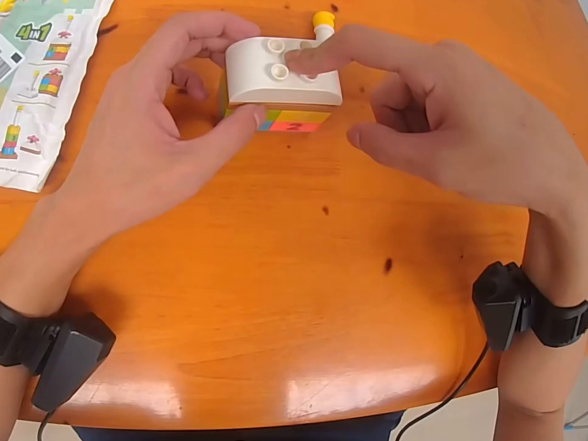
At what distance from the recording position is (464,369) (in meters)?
0.295

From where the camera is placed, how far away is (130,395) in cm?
21.9

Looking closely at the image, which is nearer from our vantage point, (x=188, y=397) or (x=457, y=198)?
(x=188, y=397)

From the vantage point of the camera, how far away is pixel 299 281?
25.9cm

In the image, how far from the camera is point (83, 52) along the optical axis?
22.1 centimetres

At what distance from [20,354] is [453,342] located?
1.064 feet

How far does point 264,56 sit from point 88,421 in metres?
0.261

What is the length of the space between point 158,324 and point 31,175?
0.440 ft

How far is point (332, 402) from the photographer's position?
25.8 cm

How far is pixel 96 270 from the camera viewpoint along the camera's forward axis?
0.220m

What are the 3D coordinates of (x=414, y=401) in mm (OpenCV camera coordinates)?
(110, 145, 282)

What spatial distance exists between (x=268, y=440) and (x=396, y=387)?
21.3 centimetres

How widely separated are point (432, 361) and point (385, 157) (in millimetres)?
193

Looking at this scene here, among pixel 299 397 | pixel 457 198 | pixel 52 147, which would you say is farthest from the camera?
pixel 457 198

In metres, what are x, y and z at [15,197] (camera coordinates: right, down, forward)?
(-0.191, -0.022, 0.209)

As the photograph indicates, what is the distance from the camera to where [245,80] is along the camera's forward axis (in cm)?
18.5

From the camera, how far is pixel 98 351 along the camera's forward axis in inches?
7.21

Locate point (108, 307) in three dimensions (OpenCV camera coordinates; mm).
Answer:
(-121, 57, 221)

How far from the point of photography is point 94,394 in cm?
21.2

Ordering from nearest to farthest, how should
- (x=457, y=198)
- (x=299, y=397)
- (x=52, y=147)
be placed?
(x=52, y=147) < (x=299, y=397) < (x=457, y=198)

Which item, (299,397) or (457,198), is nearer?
(299,397)

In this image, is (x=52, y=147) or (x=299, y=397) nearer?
(x=52, y=147)

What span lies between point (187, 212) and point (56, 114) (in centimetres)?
11.6
